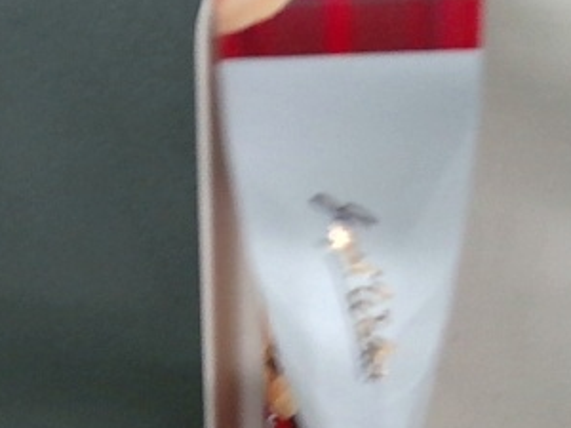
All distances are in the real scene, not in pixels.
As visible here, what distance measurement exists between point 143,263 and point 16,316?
4.7 centimetres

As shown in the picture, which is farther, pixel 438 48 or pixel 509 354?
pixel 509 354

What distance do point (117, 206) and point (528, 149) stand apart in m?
0.123

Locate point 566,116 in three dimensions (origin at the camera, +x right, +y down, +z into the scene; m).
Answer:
(0.080, -0.028, 0.209)

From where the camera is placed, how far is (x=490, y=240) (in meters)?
0.220

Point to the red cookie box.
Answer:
[349,301]

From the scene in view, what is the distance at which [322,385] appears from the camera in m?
0.130

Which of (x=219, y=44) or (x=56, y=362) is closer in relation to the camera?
(x=219, y=44)

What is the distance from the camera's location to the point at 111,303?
23.5 centimetres

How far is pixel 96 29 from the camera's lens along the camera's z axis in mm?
213

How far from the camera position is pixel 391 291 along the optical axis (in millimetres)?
125

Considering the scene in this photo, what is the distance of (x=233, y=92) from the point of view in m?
0.126

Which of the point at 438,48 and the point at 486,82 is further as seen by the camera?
the point at 486,82

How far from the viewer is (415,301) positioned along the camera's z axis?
0.412 ft

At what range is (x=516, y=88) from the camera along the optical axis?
0.682ft

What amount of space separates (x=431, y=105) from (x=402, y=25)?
1.3cm

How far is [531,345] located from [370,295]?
12.4 cm

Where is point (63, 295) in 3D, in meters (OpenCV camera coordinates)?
(-0.070, 0.026, 0.236)
